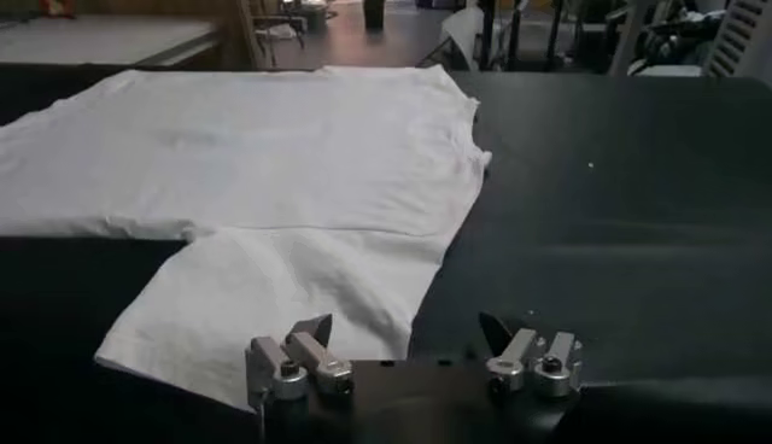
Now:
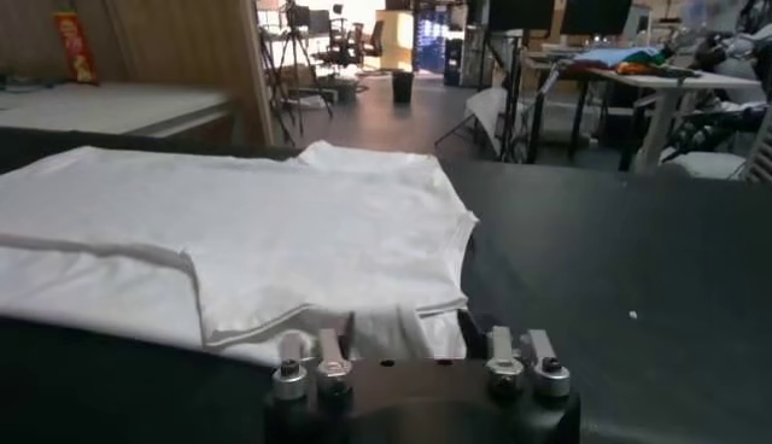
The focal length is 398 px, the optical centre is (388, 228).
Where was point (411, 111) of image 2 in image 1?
[385, 37]
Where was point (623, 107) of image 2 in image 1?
[596, 23]
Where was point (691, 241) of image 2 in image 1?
[636, 121]
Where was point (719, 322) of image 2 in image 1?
[646, 166]
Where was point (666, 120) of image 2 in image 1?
[635, 33]
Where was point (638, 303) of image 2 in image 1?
[593, 159]
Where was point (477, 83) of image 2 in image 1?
[451, 4]
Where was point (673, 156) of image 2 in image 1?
[640, 69]
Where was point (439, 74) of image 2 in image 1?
out of view
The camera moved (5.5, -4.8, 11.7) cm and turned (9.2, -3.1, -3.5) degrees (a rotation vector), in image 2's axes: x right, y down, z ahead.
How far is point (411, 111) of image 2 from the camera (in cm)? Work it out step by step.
Same point in image 1: (385, 37)
Lens distortion: small
Corrected for the turn = (385, 37) rotated by (-9.2, 3.1, 3.5) degrees = (415, 111)
Shift in x = 415 - 411 = 4 px, too small to triangulate
Estimated depth ≈ 461.8 cm
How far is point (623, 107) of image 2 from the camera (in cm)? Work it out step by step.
Same point in image 1: (596, 23)
Lens distortion: small
Corrected for the turn = (596, 23) rotated by (-9.2, 3.1, 3.5) degrees = (620, 106)
Shift in x = 620 - 623 = -3 px, too small to triangulate
Estimated depth ≈ 345.0 cm
